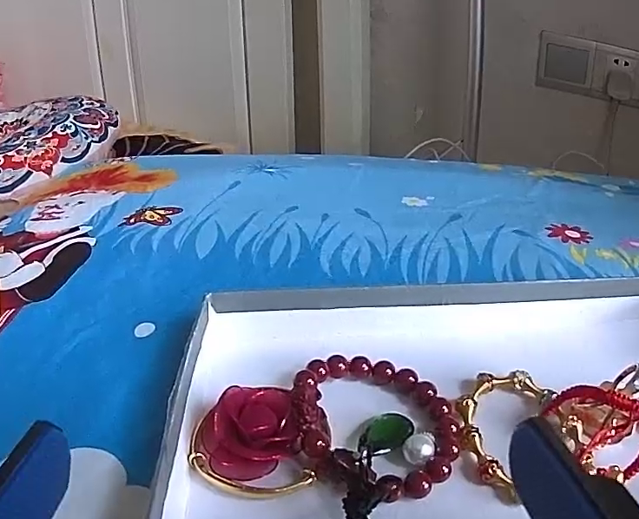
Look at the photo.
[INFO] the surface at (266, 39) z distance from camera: 32.1 inches
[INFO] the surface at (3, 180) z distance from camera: 23.4 inches
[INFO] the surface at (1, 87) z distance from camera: 41.1 inches
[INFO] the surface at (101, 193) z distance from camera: 17.7 inches
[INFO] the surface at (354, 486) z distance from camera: 7.7 inches
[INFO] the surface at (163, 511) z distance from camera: 7.0 inches
